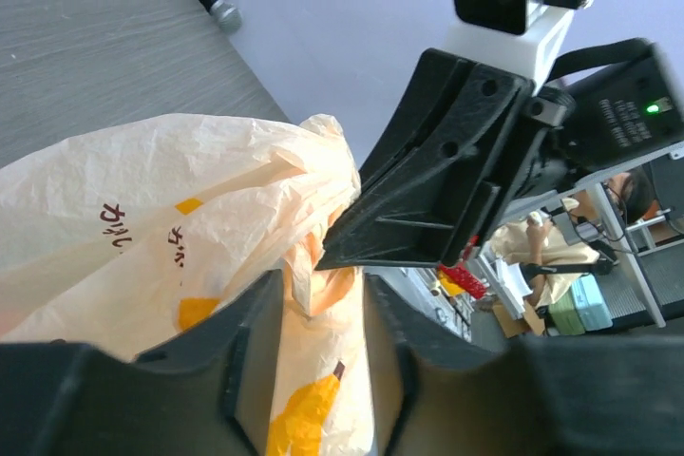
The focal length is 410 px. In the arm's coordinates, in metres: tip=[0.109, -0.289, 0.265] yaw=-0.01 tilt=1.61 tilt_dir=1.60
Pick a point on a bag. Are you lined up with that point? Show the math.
Bag: pixel (98, 244)
Spot straight below the gripper: (35, 426)
Error right in the image: about -0.056 m (as if seen from straight overhead; perspective puts the point's pixel right of the landing spot)
Error up in the image: about 0.020 m
Image right, in the arm's axes = (cos(yaw), sin(yaw)) = (cos(-0.01), sin(-0.01)) = (1.000, -0.010)
Image up, in the arm's axes = (-sin(yaw), cos(yaw)) = (0.010, 1.000)
Move = error right * image right + error up * image up = -0.056 * (1.000, -0.010) + 0.020 * (0.010, 1.000) = (-0.056, 0.021) m
Target = tip + move = (0.109, -0.289) + (-0.056, 0.021) = (0.053, -0.268) m
Length of the move = sqrt((-0.056)^2 + 0.021^2) = 0.060 m
Lined up (within 0.02 m)? 0.060 >= 0.02, so no
